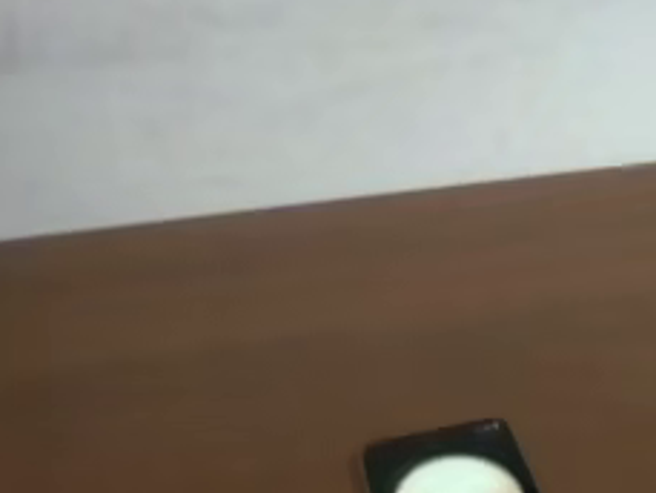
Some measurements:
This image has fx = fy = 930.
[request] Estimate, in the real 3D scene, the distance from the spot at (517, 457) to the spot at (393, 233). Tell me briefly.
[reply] Looks like 8.8 in.
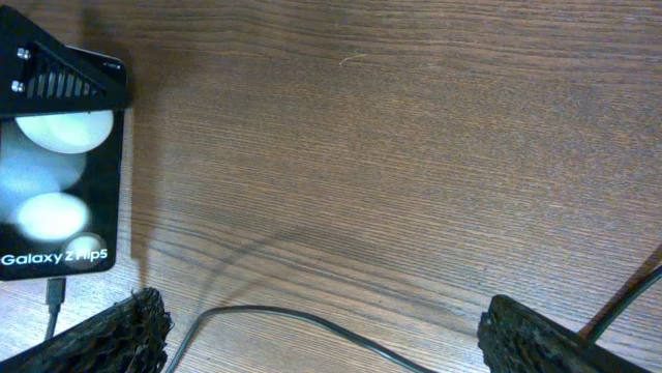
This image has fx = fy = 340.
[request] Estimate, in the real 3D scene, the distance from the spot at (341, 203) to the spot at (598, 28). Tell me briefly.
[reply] Looks like 7.4 in.
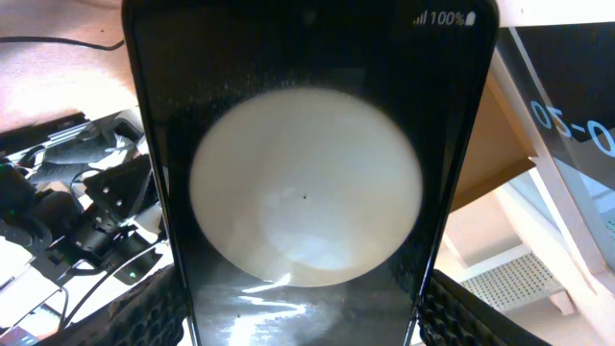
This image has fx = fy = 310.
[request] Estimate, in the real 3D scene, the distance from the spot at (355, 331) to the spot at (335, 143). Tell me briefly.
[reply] Looks like 2.5 in.
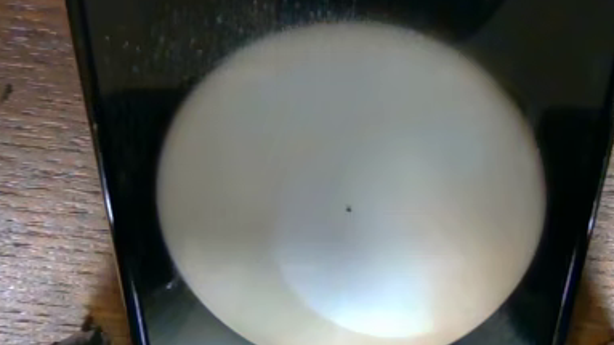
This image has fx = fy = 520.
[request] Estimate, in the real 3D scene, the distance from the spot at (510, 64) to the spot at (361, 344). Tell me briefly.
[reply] Looks like 1.9 in.
